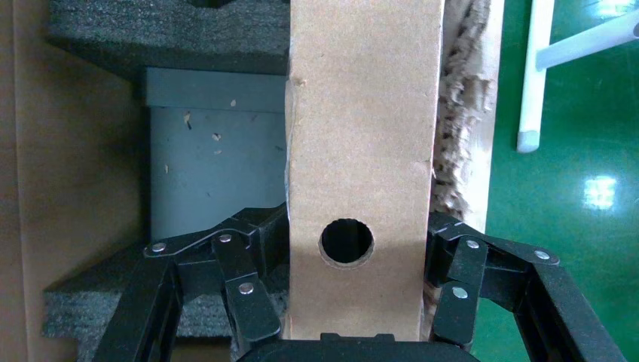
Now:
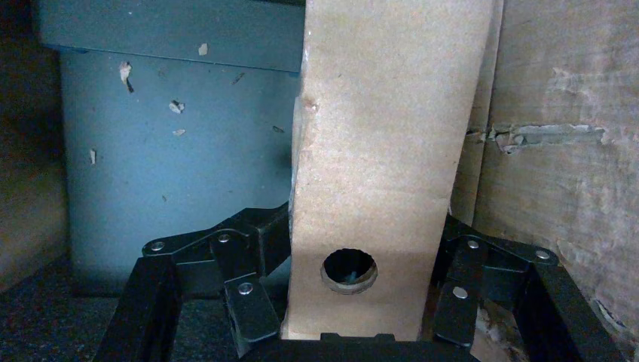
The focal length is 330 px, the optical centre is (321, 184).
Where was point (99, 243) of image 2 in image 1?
[167, 224]
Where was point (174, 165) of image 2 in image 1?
[215, 173]
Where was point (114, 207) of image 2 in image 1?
[177, 201]
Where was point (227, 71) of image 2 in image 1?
[247, 114]
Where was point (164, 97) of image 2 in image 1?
[209, 131]
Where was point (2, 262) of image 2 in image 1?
[111, 235]
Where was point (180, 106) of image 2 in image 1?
[218, 136]
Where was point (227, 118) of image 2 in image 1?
[247, 143]
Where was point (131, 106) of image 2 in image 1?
[190, 137]
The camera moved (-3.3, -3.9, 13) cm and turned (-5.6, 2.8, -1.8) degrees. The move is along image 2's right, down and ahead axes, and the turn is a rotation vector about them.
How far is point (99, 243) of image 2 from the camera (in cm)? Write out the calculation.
Same point in image 1: (167, 224)
Lens distortion: small
With the camera's turn undone = (167, 224) rotated by (5.6, -2.8, 1.8) degrees = (147, 187)
Shift in y = 187 - 243 = -56 px
Pixels from centre = 187 - 184 = 3 px
Depth = (focal length * move down - pixels from centre * move ahead) / shift = (330 * (-3.9) - 3 * 13) / (-56) = (-1287 - 39) / (-56) = -1326 / (-56) = 23.7 cm
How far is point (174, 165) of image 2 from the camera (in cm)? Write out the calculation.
Same point in image 1: (215, 173)
Lens distortion: small
With the camera's turn undone = (215, 173) rotated by (5.6, -2.8, 1.8) degrees = (197, 136)
Shift in y = 136 - 165 = -29 px
Pixels from centre = 136 - 184 = -48 px
Depth = (focal length * move down - pixels from centre * move ahead) / shift = (330 * (-3.9) - (-48) * 13) / (-29) = (-1287 - (-624)) / (-29) = -663 / (-29) = 22.9 cm
